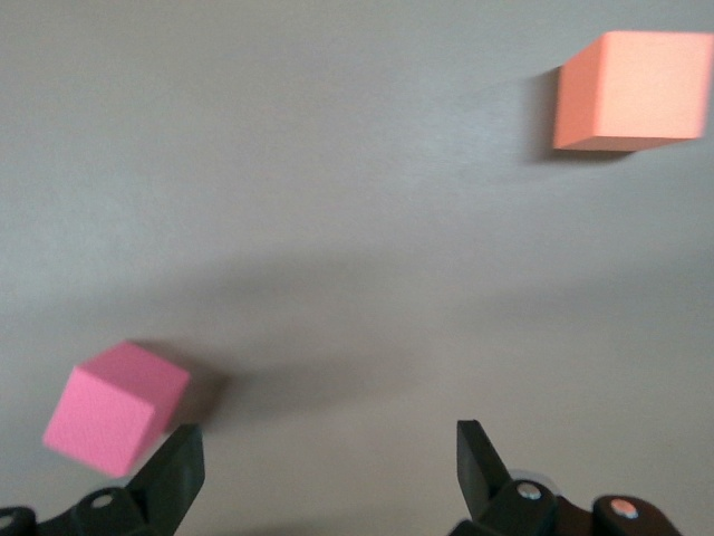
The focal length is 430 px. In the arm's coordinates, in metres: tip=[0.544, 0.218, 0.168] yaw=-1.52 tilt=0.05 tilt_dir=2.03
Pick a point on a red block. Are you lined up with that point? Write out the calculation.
Red block: at (113, 409)
Going straight down, the gripper lands at: (353, 315)
Error right in the image ≈ -0.161 m
Error up in the image ≈ -0.049 m
Image right, in the arm's axes = (cos(yaw), sin(yaw)) = (cos(-1.52), sin(-1.52)) = (0.051, -0.999)
Image up, in the arm's axes = (-sin(yaw), cos(yaw)) = (0.999, 0.051)
Move = error right × image right + error up × image up = -0.161 × (0.051, -0.999) + (-0.049) × (0.999, 0.051) = (-0.057, 0.158) m
Goal = tip + move = (0.544, 0.218) + (-0.057, 0.158) = (0.487, 0.376) m
Distance to move = √((-0.057)² + 0.158²) = 0.168 m
Lined up (within 0.02 m)? 0.168 ≥ 0.02, so no
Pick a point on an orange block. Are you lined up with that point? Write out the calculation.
Orange block: at (630, 89)
Going straight down, the gripper lands at: (353, 315)
Error right in the image ≈ 0.174 m
Error up in the image ≈ 0.151 m
Image right, in the arm's axes = (cos(yaw), sin(yaw)) = (cos(-1.52), sin(-1.52)) = (0.051, -0.999)
Image up, in the arm's axes = (-sin(yaw), cos(yaw)) = (0.999, 0.051)
Move = error right × image right + error up × image up = 0.174 × (0.051, -0.999) + 0.151 × (0.999, 0.051) = (0.160, -0.166) m
Goal = tip + move = (0.544, 0.218) + (0.160, -0.166) = (0.704, 0.052) m
Distance to move = √(0.160² + (-0.166)²) = 0.231 m
Lined up (within 0.02 m)? 0.231 ≥ 0.02, so no
